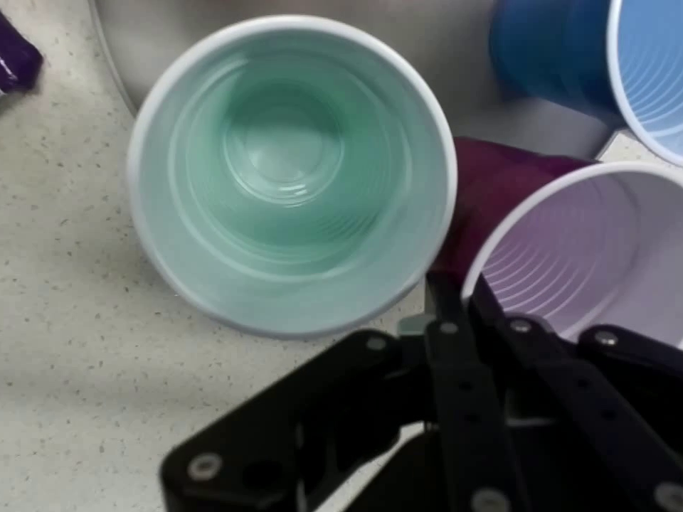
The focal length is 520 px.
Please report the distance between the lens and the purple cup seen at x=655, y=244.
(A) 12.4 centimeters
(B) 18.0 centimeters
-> B
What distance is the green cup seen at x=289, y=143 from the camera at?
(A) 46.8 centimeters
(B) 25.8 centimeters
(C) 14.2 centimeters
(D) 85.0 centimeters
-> B
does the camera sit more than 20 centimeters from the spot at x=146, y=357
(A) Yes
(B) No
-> A
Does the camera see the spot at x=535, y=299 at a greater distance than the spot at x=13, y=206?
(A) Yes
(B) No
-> B
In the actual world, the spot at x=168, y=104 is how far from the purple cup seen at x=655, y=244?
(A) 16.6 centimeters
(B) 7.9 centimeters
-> A
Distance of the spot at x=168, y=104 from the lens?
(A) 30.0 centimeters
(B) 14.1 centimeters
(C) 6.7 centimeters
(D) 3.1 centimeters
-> B
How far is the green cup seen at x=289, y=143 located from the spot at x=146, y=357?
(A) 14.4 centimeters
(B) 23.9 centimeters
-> A
